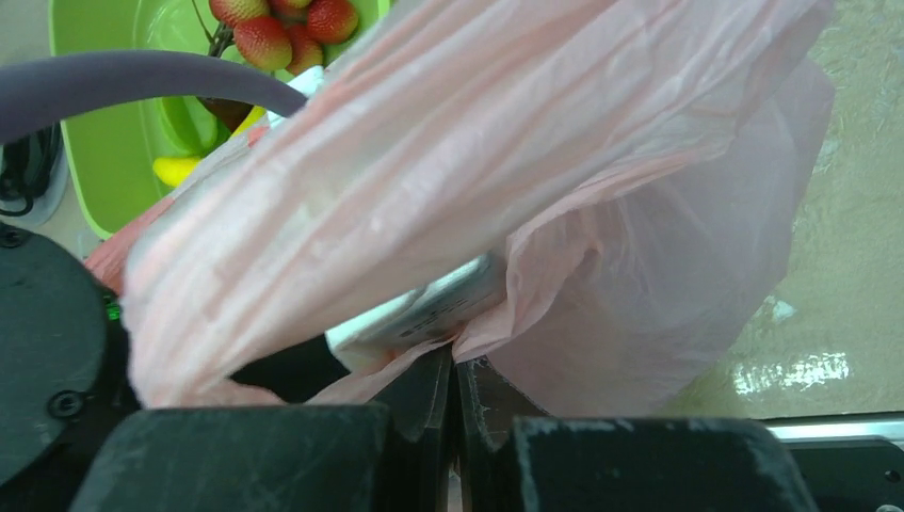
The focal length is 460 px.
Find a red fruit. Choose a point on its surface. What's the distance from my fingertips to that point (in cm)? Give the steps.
Where the fingertips would meet: at (454, 344), depth: about 14.8 cm
Red fruit: at (327, 24), depth: about 34.9 cm
Ahead = object depth - fingertip depth = 34.9 - 14.8 = 20.1 cm
Right of the fingertips: about -9.9 cm
Down from the fingertips: about -20.7 cm
Distance = sqrt(ahead^2 + right^2 + down^2) = sqrt(20.1^2 + (-9.9)^2 + (-20.7)^2) = 30.5 cm
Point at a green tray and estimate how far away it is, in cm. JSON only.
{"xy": [114, 138], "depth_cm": 44.9}
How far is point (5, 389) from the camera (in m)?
0.080
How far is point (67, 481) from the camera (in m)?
0.086
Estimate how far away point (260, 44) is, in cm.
33.4
